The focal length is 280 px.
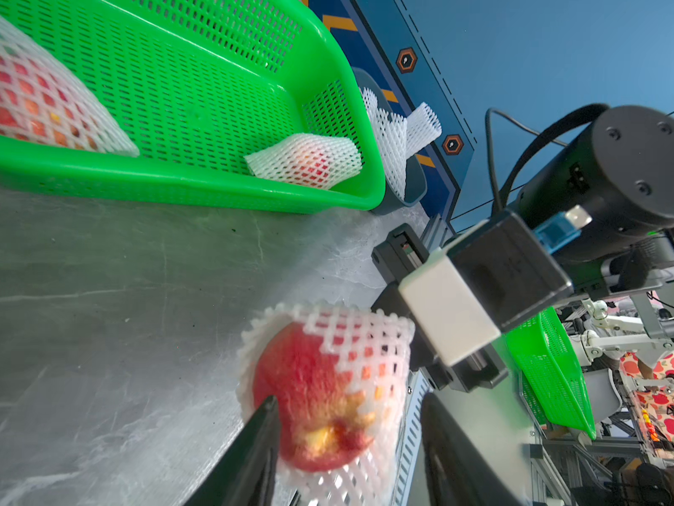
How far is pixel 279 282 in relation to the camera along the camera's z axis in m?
0.323

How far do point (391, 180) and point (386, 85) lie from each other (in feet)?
1.049

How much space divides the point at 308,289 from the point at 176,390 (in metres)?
0.160

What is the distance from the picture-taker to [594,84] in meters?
0.470

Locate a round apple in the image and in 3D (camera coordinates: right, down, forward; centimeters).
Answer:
(306, 385), at (-1.0, 4.4, 10.3)

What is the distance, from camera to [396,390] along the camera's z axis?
110 mm

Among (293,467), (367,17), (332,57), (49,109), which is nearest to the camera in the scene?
(293,467)

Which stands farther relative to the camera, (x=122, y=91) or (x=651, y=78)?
(x=651, y=78)

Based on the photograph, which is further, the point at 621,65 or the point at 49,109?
the point at 621,65

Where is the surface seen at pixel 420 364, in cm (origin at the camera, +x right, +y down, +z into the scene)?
(4.8, 5.9, 15.9)

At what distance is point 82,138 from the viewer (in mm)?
181

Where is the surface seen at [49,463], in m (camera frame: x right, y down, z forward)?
(-0.166, 0.114, 0.175)

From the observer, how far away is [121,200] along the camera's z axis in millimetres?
236

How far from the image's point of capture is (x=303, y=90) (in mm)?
424

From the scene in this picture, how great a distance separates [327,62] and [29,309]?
1.293 ft

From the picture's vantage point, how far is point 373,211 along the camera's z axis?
0.493m

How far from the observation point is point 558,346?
0.890m

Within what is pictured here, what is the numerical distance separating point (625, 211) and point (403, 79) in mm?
603
